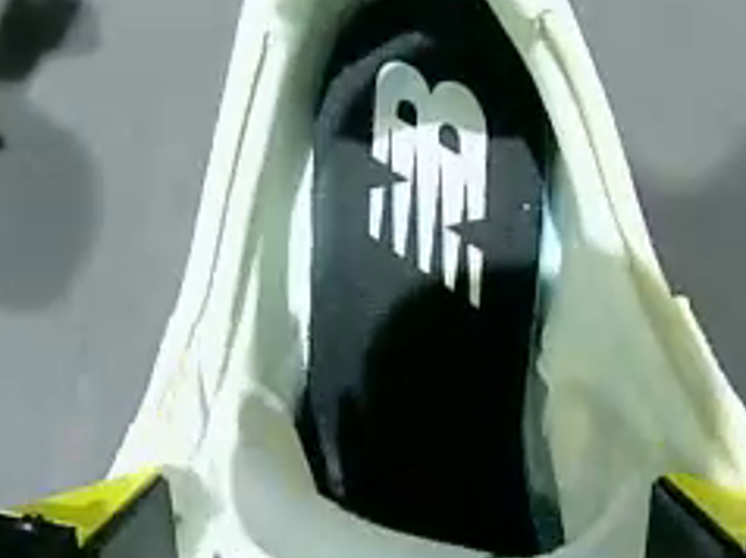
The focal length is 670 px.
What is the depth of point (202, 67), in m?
0.215
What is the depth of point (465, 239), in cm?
16.4
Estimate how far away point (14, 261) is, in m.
0.216
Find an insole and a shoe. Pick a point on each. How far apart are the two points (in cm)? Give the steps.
Insole: at (434, 123), depth ≈ 16.4 cm
Shoe: at (434, 374), depth ≈ 16.5 cm
Offset across the image ≈ 6.3 cm
Depth offset = 16.5 − 16.4 = 0.1 cm
Distance = √(offset across the image² + depth offset²) = √(6.3² + 0.1²) = 6.3 cm
